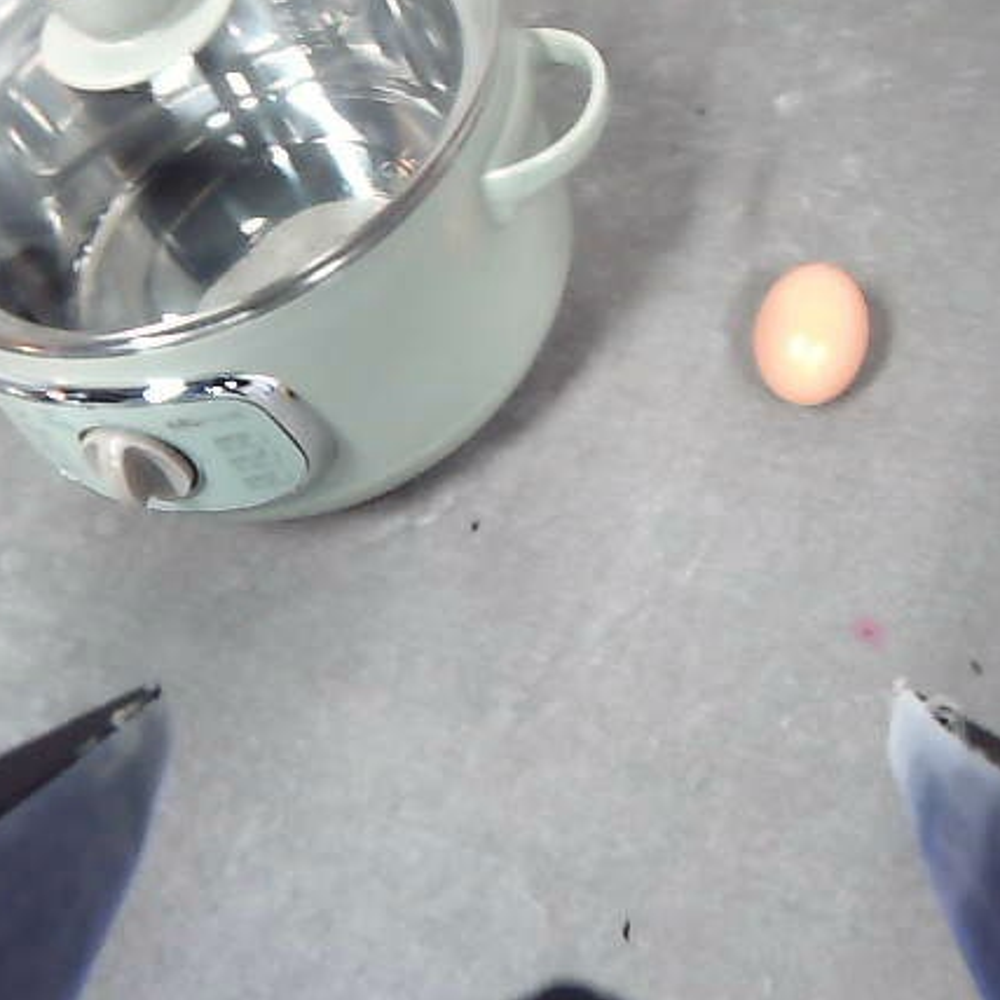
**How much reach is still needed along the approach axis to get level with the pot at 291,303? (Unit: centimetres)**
21.3

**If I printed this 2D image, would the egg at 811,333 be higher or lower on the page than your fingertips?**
higher

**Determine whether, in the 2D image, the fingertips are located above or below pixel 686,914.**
above

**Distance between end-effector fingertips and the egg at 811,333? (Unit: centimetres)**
29.5

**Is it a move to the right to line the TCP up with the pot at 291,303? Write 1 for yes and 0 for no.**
0

